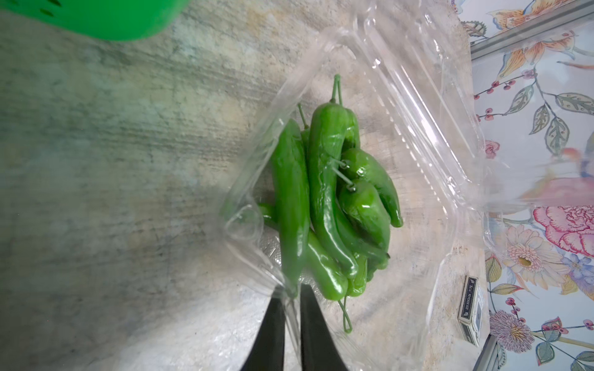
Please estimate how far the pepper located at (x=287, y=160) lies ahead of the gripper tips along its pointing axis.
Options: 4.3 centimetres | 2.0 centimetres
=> 4.3 centimetres
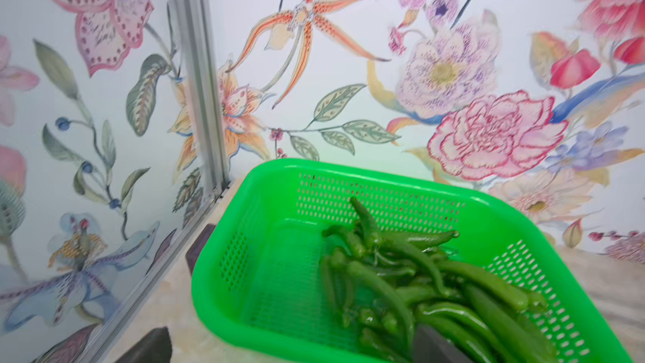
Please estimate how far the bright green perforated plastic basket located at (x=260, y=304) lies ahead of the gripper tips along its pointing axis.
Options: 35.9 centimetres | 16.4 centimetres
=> 16.4 centimetres
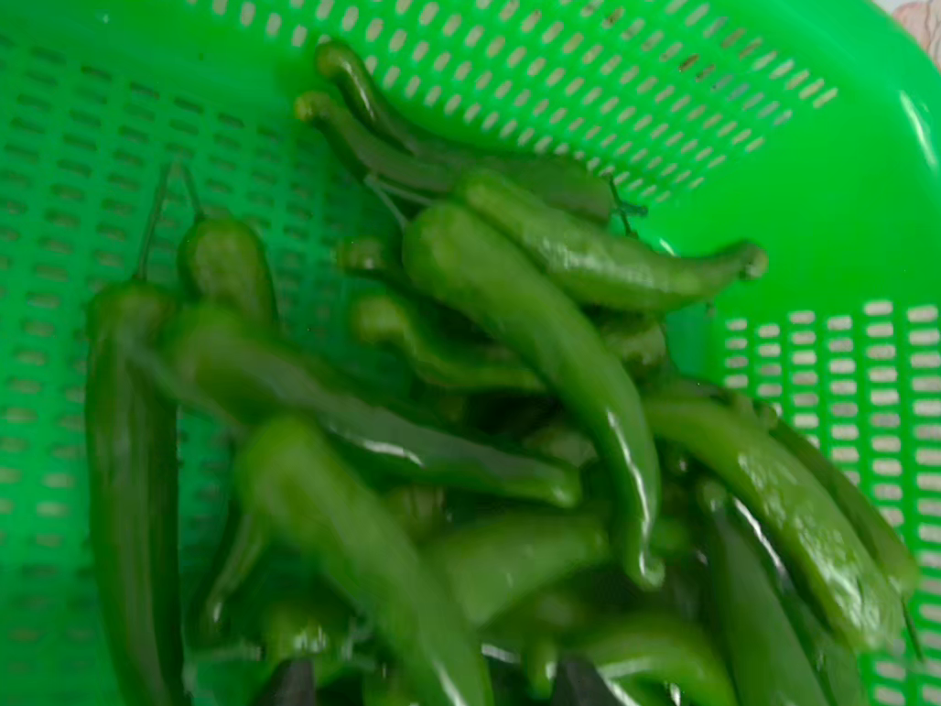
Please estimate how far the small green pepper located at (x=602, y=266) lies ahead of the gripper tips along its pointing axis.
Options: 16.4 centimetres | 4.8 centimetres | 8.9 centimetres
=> 8.9 centimetres
